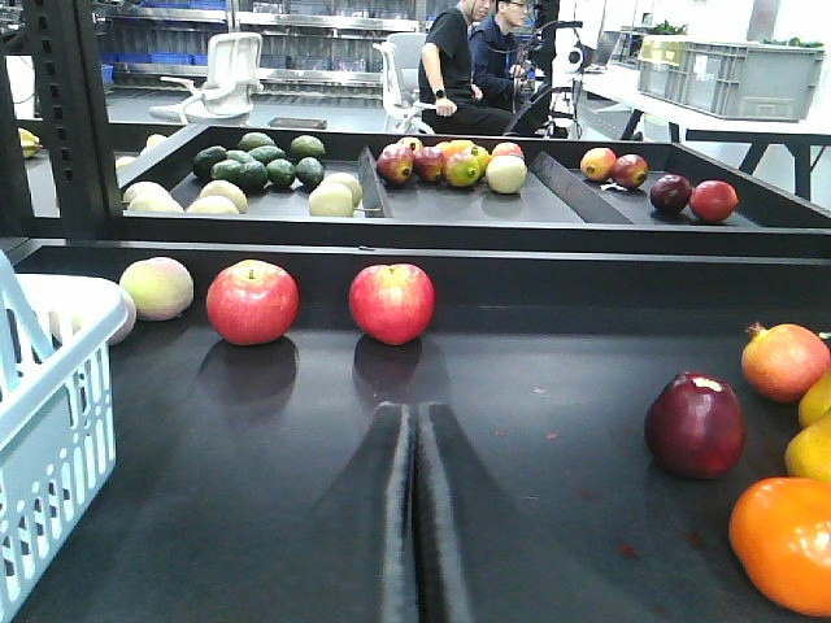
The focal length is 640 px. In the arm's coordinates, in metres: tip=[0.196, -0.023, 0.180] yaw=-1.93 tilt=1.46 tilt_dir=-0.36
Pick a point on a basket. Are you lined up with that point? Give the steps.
Basket: pixel (56, 396)
Going straight down, the gripper lands: below the picture
Error right in the picture ≈ -0.208 m
Error up in the picture ≈ 0.237 m
Picture right, in the arm's axes = (cos(yaw), sin(yaw)) = (cos(-1.93), sin(-1.93)) = (-0.352, -0.936)
Picture up, in the arm's axes = (-sin(yaw), cos(yaw)) = (0.936, -0.352)
Move = error right × picture right + error up × picture up = -0.208 × (-0.352, -0.936) + 0.237 × (0.936, -0.352) = (0.295, 0.111) m
New position = tip + move = (0.196, -0.023) + (0.295, 0.111) = (0.491, 0.088) m
Distance to move = √(0.295² + 0.111²) = 0.315 m
Lined up (within 0.02 m)? 0.315 ≥ 0.02, so no
